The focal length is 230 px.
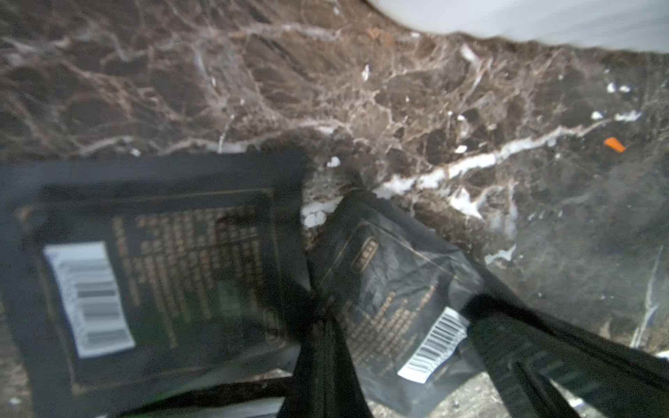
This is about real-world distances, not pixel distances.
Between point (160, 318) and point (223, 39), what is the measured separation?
8.4 cm

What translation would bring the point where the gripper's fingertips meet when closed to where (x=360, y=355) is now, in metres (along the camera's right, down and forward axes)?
(0.013, 0.008, 0.000)

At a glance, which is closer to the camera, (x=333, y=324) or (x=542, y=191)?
(x=333, y=324)

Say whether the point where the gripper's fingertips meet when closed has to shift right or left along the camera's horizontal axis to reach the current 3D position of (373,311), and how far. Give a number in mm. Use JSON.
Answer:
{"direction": "right", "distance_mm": 17}

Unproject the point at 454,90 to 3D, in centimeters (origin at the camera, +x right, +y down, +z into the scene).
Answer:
(4.9, -4.1, 9.1)

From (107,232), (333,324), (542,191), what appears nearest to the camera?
(107,232)

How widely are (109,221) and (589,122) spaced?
0.642 ft

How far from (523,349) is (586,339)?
0.060 feet

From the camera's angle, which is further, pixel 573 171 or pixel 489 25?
pixel 573 171

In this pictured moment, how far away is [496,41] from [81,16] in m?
0.136

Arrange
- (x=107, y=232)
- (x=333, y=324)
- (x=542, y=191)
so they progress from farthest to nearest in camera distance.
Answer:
(x=542, y=191) → (x=333, y=324) → (x=107, y=232)

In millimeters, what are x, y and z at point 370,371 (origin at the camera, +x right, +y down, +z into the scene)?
(17, 66, 97)

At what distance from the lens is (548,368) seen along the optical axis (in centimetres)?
6.7

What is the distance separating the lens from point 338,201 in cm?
8.9

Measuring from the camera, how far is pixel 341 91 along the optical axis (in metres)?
0.082

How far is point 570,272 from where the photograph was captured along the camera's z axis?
0.128m

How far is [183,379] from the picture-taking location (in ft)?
0.268

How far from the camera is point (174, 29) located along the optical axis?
0.222ft

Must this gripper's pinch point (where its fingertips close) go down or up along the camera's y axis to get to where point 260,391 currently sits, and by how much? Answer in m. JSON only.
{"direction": "down", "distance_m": 0.022}

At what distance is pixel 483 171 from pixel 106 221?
13.7 centimetres

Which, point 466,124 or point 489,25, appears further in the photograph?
point 466,124

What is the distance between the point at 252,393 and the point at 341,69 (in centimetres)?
12.1

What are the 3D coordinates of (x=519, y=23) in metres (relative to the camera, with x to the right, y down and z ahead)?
(0.058, -0.051, 0.071)

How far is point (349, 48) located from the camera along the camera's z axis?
8.0cm

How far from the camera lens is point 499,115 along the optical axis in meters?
0.098

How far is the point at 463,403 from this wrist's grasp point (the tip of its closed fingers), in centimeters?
9.7

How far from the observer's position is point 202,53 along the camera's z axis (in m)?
0.070
